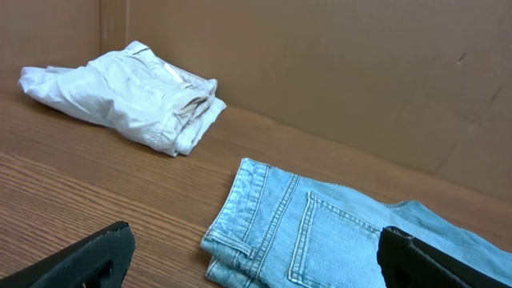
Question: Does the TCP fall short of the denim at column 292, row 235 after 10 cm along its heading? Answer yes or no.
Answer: yes

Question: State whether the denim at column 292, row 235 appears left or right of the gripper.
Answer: right

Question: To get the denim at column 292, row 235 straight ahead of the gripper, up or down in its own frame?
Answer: down

